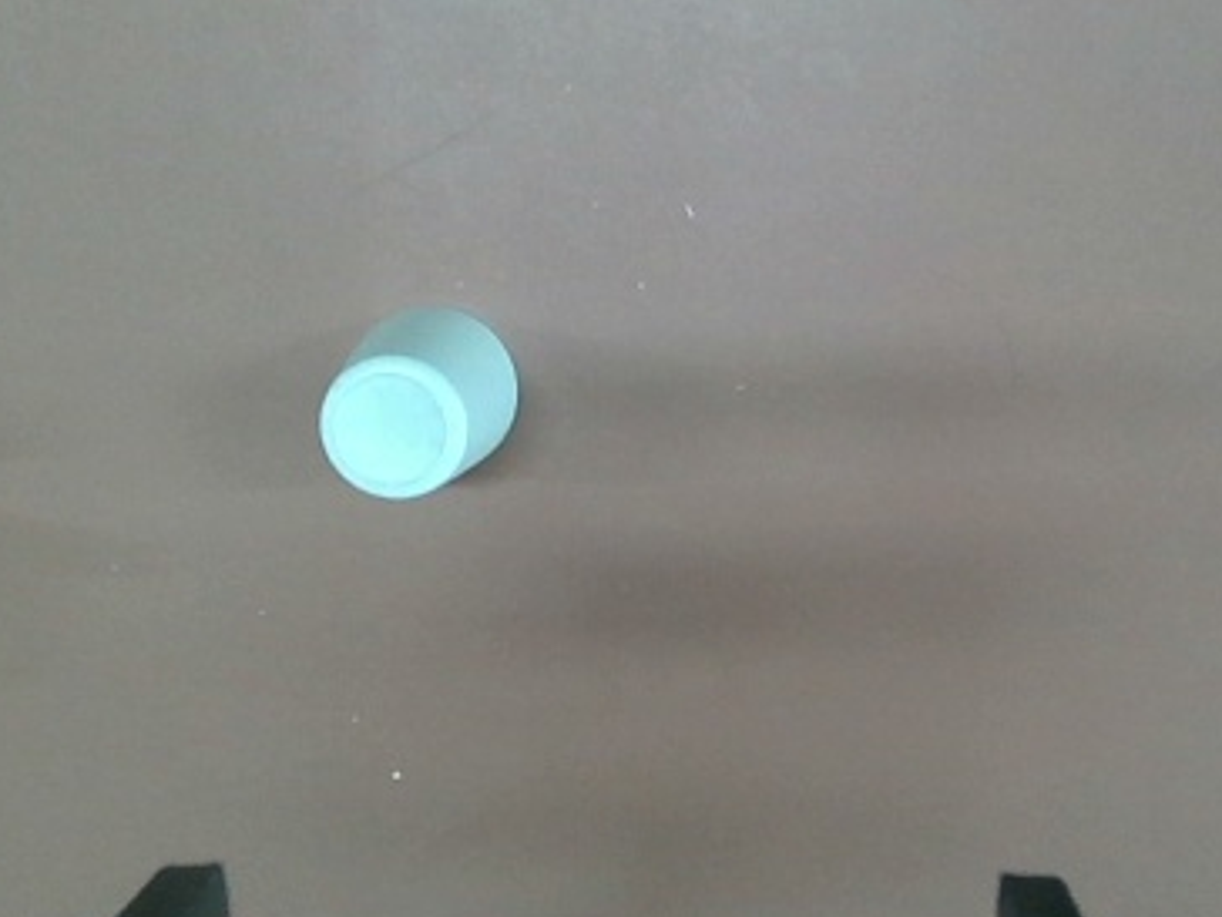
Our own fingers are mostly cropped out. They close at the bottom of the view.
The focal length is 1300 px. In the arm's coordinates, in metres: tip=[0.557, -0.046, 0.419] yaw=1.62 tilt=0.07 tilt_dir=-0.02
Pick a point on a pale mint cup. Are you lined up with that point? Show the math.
Pale mint cup: pixel (421, 404)
Going straight down, the gripper lands at: (683, 395)
Offset right in the picture ≈ -0.098 m
Offset up in the picture ≈ 0.012 m
Picture right, in the arm's axes = (cos(yaw), sin(yaw)) = (cos(1.62), sin(1.62)) = (-0.049, 0.999)
Picture up, in the arm's axes = (-sin(yaw), cos(yaw)) = (-0.999, -0.049)
Move = offset right · picture right + offset up · picture up = -0.098 · (-0.049, 0.999) + 0.012 · (-0.999, -0.049) = (-0.007, -0.098) m
Goal = tip + move = (0.557, -0.046) + (-0.007, -0.098) = (0.550, -0.144) m
Distance to move = √((-0.007)² + (-0.098)²) = 0.098 m
Lined up (within 0.02 m)? 0.098 ≥ 0.02, so no
